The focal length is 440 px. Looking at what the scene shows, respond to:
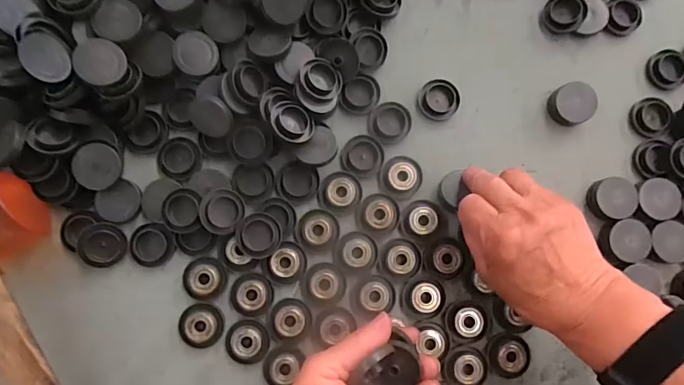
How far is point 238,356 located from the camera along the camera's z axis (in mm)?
325

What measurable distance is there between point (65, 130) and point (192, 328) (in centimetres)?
16.9

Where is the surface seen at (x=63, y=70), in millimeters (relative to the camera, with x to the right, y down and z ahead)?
(-190, -83, 303)

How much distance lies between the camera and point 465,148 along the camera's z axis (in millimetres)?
359

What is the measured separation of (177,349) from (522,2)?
0.390 meters

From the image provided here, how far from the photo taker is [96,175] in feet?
1.053

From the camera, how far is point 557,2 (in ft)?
1.189

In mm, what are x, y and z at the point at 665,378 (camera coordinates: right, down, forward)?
(164, 94, 225)

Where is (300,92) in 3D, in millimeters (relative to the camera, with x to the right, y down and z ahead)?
(-31, -75, 332)

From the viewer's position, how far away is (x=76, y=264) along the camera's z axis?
1.109 feet

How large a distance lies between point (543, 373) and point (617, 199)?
145 millimetres

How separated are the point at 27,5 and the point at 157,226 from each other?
0.170 metres

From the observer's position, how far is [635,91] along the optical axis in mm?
372

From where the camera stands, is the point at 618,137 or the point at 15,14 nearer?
the point at 15,14

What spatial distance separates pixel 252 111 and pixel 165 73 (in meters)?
0.073

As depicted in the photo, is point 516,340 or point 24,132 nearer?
point 24,132

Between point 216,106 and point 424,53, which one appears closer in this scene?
point 216,106

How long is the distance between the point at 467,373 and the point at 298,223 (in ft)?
0.555

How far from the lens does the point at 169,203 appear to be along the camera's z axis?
326 millimetres

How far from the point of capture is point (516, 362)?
13.14 inches

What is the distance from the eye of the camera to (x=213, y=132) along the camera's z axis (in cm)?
33.2
